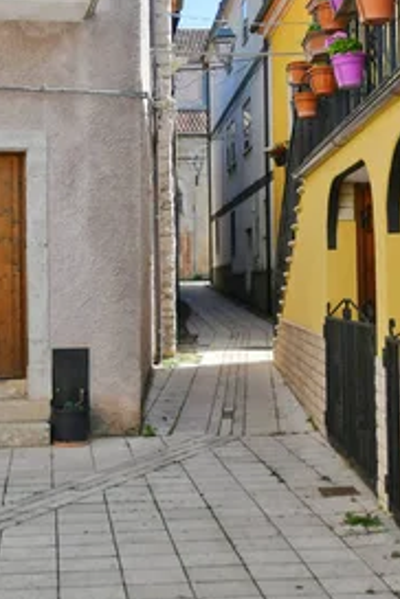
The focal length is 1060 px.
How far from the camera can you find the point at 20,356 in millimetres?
9967

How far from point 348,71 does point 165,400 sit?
487cm

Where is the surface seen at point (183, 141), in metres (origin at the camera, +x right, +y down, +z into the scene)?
(-0.59, -5.67, 37.87)

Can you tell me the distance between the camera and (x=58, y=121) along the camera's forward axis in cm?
977

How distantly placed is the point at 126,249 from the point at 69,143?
3.68ft

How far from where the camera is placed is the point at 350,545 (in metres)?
6.63

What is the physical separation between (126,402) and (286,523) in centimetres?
317

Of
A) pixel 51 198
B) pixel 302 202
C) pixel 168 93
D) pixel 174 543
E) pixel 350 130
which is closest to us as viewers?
pixel 174 543

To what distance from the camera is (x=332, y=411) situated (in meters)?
9.52

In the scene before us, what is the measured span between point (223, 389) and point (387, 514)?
561 centimetres

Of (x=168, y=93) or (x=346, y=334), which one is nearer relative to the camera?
(x=346, y=334)

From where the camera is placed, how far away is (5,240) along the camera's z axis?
9.90 m

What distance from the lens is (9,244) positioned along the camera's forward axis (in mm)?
9906

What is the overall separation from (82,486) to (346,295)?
3.21 metres

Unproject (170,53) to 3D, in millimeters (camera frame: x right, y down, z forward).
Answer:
(-484, -4022, 17111)

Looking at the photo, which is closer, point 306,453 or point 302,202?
point 306,453

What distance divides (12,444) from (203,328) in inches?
462

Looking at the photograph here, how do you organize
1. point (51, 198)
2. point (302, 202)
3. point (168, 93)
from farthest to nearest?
1. point (168, 93)
2. point (302, 202)
3. point (51, 198)

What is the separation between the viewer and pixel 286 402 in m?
11.7

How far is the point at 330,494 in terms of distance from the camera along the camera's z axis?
787cm

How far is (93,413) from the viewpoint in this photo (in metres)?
9.98

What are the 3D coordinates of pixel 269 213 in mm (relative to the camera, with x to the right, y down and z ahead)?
(1408, -1744, 21614)
